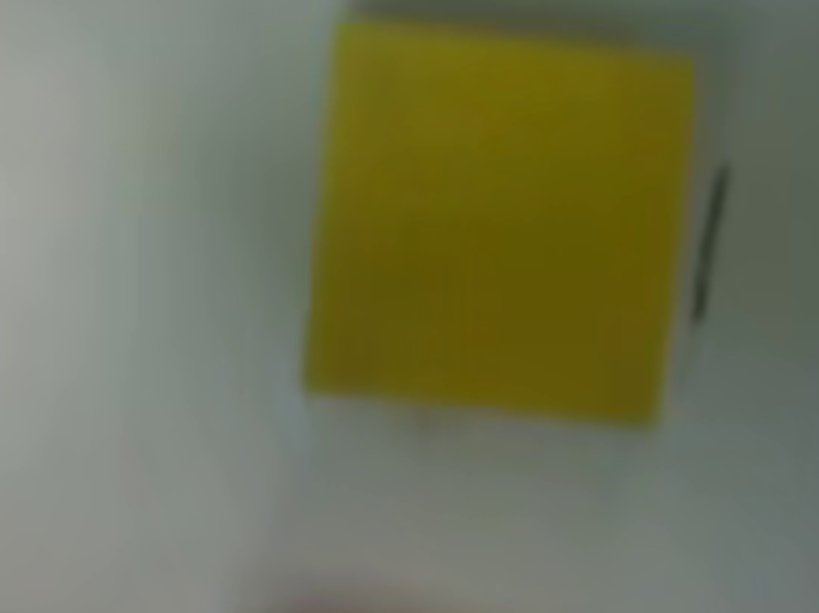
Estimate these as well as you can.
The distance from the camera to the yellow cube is 19.2 cm.
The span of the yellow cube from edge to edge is 3.9 cm.
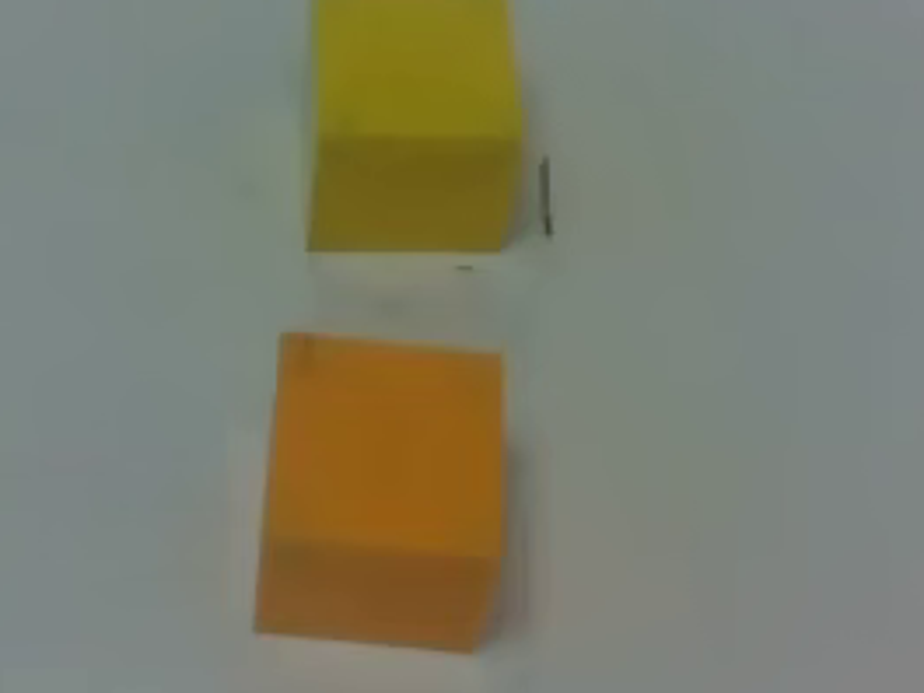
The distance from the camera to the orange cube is 35.6 cm.
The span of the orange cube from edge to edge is 4.1 cm.
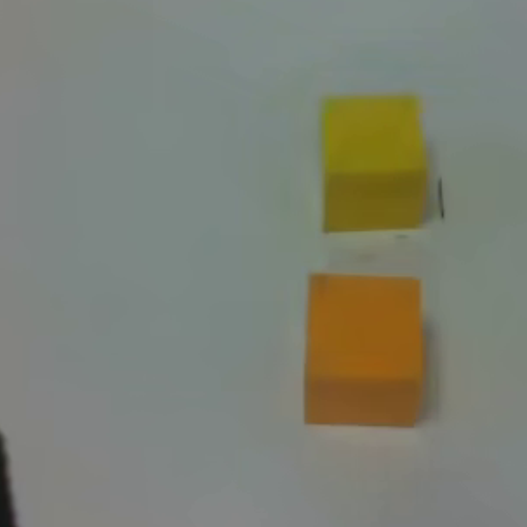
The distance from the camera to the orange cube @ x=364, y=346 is 35.6 cm.
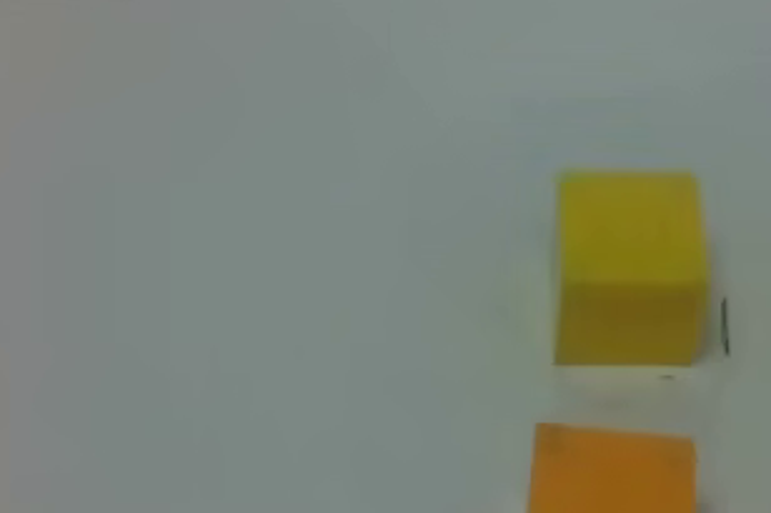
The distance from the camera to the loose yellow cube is 40.3 cm.
